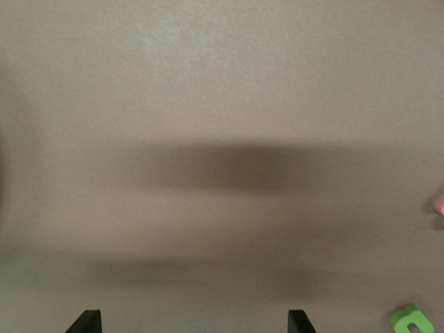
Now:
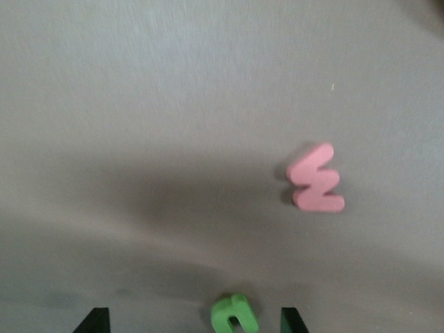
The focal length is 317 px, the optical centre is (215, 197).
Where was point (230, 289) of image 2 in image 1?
[403, 301]
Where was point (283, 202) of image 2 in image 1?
[436, 230]
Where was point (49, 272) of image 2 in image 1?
[265, 315]
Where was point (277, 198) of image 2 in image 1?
[431, 227]
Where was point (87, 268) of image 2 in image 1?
[291, 308]
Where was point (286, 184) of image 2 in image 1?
[437, 215]
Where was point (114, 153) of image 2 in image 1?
[300, 225]
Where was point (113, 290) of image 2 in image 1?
[312, 319]
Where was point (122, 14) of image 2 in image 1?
[292, 132]
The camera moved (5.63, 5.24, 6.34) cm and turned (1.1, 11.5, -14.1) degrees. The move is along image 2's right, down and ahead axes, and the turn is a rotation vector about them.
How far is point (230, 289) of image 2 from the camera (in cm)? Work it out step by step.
In image 1: (403, 301)
Lens distortion: small
Without the rotation = (403, 301) rotated by (-1.1, -11.5, 14.1) degrees = (299, 331)
Parallax in x = 299 - 230 = 69 px
Pixels from centre = 299 - 215 = 84 px
Depth = (focal length * move right - pixels from centre * move ahead) / parallax = (317 * 5.63 - 84 * 6.34) / 69 = (1784.71 - 532.56) / 69 = 1252.15 / 69 = 18.1 cm
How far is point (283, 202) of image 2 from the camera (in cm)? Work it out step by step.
In image 1: (436, 230)
Lens distortion: small
Without the rotation = (436, 230) rotated by (-1.1, -11.5, 14.1) degrees = (340, 273)
Parallax in y = 273 - 202 = 71 px
Pixels from centre = 273 - 197 = 76 px
Depth = (focal length * move down - pixels from centre * move ahead) / parallax = (317 * 5.24 - 76 * 6.34) / 71 = (1661.08 - 481.84) / 71 = 1179.24 / 71 = 16.6 cm
